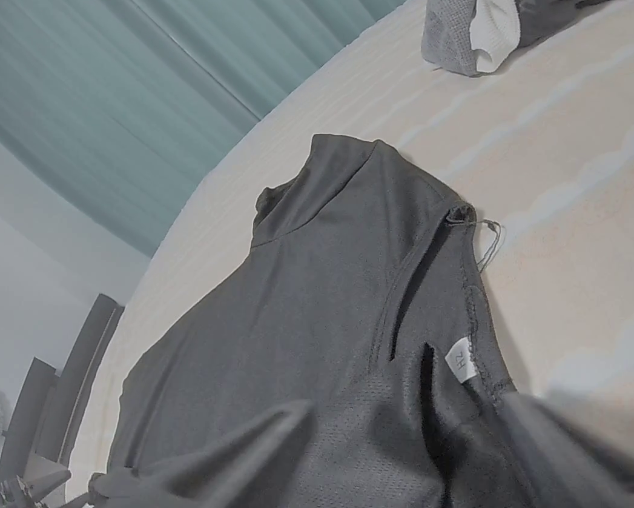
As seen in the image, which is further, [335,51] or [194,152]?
[194,152]

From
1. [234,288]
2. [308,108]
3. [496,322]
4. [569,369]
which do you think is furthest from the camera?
[308,108]

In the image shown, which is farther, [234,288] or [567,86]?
[234,288]

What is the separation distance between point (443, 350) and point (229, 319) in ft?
0.771

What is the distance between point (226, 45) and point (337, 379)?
67.81 inches

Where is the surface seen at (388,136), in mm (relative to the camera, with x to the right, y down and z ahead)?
(66, -115, 289)

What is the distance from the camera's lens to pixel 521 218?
0.427 ft

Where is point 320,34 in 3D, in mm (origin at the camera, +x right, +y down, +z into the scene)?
(-35, -1026, 1315)

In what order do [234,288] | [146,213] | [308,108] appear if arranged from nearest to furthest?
[234,288] → [308,108] → [146,213]

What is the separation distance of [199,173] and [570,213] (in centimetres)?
214.9

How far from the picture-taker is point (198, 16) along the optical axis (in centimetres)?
131.4

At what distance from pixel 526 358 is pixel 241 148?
1243 mm

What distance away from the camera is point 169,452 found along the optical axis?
0.272 metres

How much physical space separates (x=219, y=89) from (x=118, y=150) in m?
0.886

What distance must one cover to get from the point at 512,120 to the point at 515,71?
7.2 centimetres

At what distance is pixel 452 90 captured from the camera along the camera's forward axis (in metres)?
0.250

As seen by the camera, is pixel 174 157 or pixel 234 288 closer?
pixel 234 288

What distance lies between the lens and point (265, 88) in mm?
1550

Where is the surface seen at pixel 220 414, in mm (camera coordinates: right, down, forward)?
(-80, 124, 237)

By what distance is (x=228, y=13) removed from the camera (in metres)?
1.291

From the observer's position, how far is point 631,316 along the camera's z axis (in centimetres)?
7.2

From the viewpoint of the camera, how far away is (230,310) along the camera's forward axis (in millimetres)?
322

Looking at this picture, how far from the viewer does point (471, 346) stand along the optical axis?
0.111 meters
